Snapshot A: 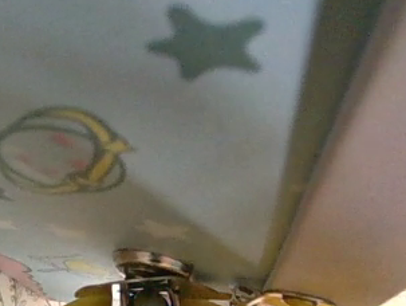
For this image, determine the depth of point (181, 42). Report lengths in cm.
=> 4.0 centimetres
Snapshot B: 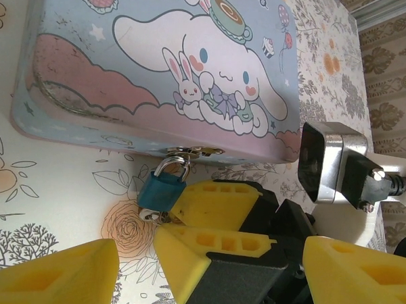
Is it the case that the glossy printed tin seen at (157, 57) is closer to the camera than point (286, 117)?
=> Yes
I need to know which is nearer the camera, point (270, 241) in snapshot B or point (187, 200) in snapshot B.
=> Point (270, 241) in snapshot B
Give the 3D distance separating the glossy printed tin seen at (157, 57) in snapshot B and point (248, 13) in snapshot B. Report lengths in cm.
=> 7.9 centimetres
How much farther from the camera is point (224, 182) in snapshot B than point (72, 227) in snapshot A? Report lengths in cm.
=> 12.3 centimetres
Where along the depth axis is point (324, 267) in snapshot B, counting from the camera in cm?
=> 7.9 centimetres
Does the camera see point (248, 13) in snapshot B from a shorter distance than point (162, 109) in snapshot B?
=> No
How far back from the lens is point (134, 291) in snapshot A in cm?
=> 8.1 centimetres
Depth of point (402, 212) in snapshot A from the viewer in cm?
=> 6.1 centimetres
